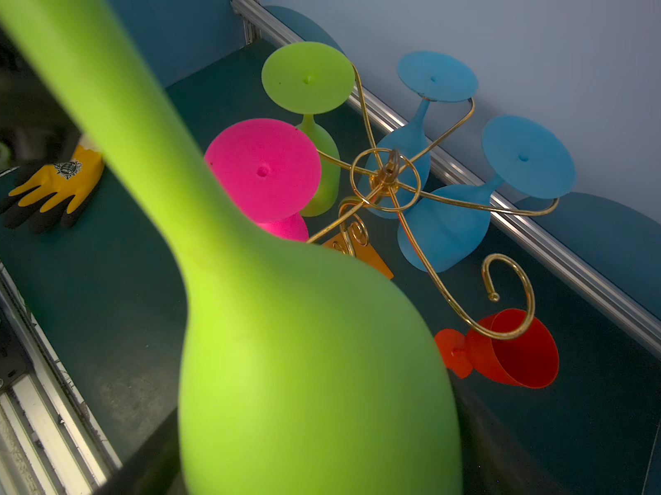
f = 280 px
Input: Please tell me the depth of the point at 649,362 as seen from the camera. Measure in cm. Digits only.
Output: 54.3
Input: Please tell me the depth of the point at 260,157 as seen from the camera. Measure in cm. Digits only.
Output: 18.7
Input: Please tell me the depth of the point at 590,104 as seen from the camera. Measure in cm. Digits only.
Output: 38.4
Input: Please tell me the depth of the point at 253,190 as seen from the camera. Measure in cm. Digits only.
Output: 17.8
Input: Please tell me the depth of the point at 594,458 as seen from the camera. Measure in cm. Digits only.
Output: 47.4
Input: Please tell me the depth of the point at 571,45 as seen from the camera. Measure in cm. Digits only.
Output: 36.0
